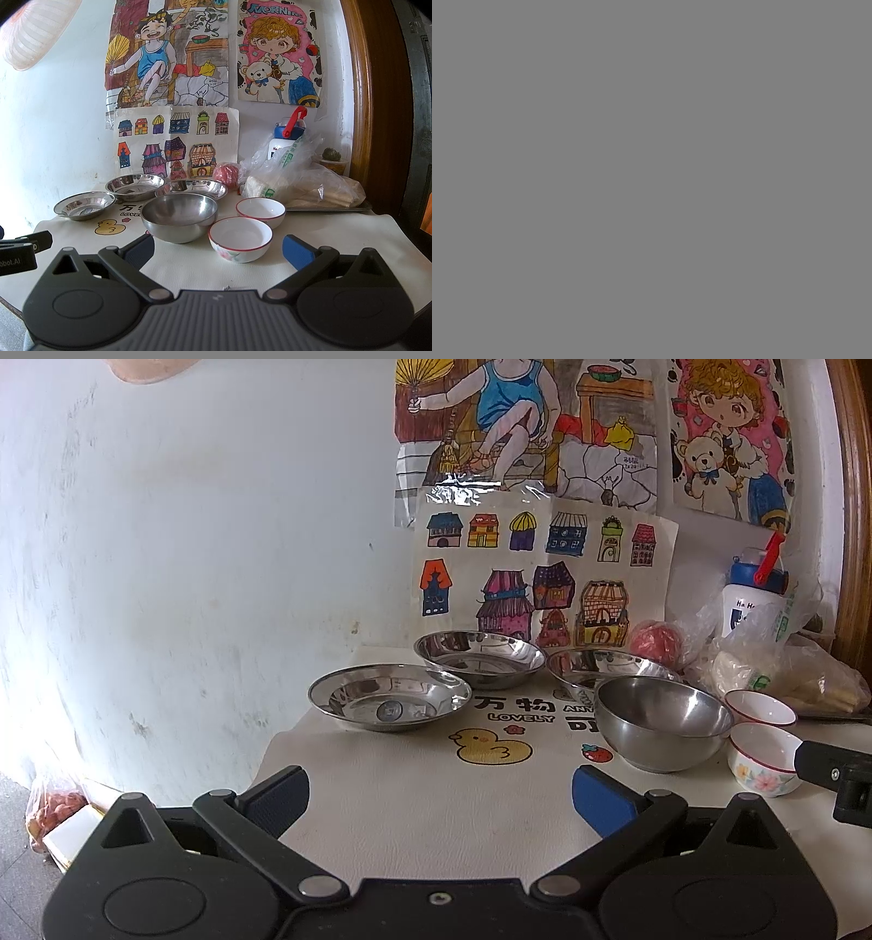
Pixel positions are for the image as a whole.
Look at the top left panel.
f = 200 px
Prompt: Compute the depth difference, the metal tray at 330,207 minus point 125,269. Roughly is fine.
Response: 314 millimetres

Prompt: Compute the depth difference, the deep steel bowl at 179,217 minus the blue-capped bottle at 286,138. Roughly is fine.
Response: -127 millimetres

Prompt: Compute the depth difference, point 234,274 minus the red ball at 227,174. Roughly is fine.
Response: -266 millimetres

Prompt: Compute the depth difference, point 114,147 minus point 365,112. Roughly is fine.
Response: 139 millimetres

